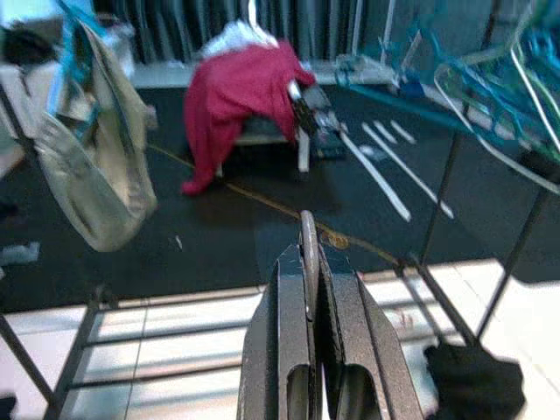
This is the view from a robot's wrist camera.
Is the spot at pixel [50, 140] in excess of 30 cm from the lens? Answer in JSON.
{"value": true}
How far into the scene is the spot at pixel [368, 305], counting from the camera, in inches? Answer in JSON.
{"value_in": 3.1}
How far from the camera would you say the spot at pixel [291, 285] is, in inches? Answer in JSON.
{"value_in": 3.2}
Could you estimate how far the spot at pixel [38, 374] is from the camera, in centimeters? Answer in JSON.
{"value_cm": 70.9}
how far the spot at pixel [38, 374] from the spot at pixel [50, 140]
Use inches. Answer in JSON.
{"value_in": 22.5}
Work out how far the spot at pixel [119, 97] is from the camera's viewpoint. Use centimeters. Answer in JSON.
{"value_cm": 47.4}
